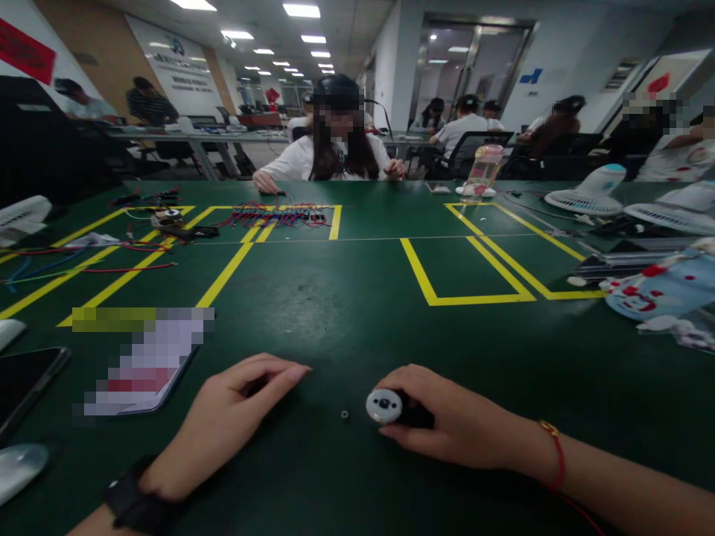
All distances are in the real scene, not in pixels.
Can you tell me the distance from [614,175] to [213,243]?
1.163 meters

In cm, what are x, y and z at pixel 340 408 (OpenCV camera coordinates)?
(-1.6, 19.7, 24.8)

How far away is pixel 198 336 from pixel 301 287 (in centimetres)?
17.1

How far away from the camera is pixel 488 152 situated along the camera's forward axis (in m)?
0.630

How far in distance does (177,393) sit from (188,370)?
31 millimetres

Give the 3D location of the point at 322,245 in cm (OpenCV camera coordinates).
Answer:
(-8.0, -7.3, 55.5)

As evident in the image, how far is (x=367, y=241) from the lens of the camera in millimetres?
569

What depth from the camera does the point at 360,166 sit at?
3.413 ft

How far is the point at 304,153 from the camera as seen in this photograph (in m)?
1.053

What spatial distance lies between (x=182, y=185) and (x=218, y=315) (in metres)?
0.936

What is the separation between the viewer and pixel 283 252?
0.530m

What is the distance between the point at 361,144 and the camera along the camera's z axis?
3.411ft

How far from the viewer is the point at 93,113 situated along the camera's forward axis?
292.0 centimetres

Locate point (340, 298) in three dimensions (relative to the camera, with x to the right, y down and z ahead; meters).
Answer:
(-0.026, 0.067, 0.396)

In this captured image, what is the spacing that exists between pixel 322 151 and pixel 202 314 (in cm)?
102.5

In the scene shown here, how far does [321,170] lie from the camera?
1.051 meters

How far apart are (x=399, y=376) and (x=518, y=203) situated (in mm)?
882

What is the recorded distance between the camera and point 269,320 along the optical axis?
360 mm
